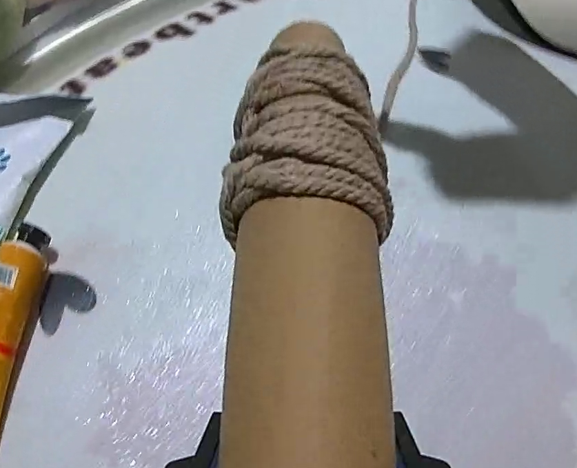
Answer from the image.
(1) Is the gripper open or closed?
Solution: Partly open, gripping something
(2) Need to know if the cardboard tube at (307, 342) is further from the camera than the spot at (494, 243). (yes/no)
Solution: No.
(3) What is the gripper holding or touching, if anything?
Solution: A brown cardboard tube
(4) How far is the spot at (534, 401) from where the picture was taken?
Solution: 139 mm.
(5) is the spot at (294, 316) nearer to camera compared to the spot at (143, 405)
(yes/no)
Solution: Yes.
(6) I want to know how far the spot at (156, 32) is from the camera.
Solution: 262 mm.
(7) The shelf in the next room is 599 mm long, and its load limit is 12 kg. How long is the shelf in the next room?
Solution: 599 mm
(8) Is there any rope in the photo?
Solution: Yes, there is.
